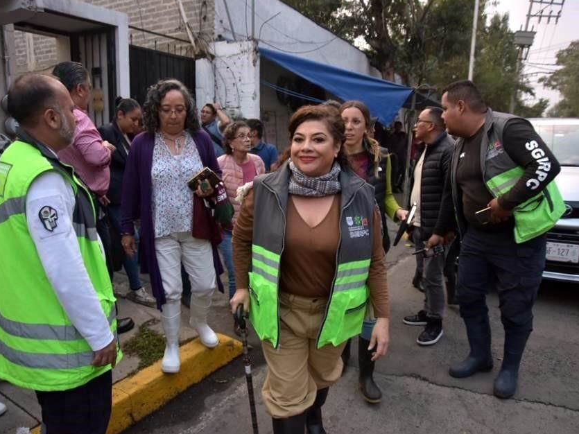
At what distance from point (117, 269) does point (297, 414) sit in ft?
7.32

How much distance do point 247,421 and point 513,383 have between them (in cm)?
187

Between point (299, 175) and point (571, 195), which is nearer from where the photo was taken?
point (299, 175)

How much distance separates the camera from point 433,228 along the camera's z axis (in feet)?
12.3

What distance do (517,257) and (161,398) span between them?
2.53 m

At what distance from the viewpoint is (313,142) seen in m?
2.00

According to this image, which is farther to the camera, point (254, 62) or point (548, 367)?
point (254, 62)

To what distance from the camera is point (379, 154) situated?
3.24 meters

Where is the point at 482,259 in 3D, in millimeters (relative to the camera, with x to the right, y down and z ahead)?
(1351, 299, 3091)

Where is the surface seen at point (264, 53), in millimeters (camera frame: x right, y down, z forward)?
(-406, -2658, 7198)

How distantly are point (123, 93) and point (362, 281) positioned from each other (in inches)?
192

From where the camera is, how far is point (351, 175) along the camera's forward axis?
215cm

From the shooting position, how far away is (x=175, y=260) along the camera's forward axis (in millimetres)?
2971

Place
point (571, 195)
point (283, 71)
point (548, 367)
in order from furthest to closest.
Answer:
point (283, 71) > point (571, 195) > point (548, 367)

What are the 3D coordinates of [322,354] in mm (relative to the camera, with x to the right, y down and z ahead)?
(166, 686, 2205)

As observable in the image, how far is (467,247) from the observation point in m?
3.16

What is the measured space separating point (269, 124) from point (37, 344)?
28.7ft

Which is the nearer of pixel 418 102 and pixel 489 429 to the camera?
pixel 489 429

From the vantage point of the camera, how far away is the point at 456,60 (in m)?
19.6

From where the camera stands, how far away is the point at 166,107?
2.82m

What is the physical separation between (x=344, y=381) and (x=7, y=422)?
2.13 metres

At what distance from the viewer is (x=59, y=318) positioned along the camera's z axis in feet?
5.31

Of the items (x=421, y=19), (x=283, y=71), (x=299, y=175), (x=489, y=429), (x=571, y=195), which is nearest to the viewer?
(x=299, y=175)
